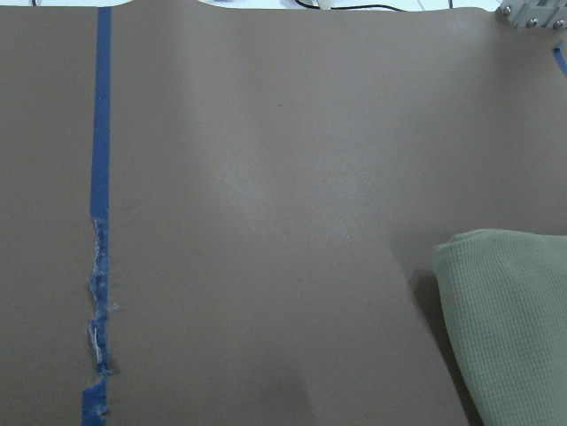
In this image, the depth of pixel 553,148 is roughly 0.317 m.
The distance between the lens and pixel 453,159 is 0.297 m.
From the viewpoint of this photo, pixel 263,71 is 0.316 m away.
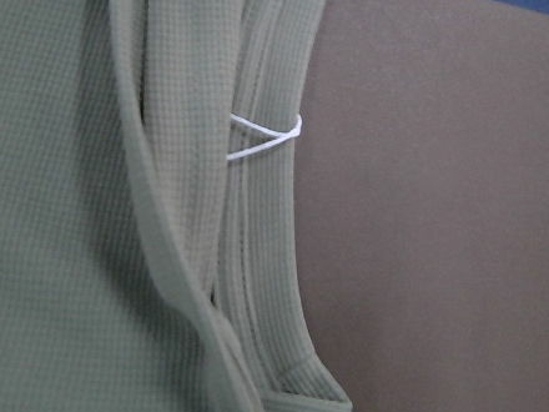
In this image, the depth of pixel 132,191 is roughly 0.167 m.
The distance between the lens and pixel 507,375 is 0.188 m.
From the viewpoint of this photo, pixel 448,121 is 0.199 m away.
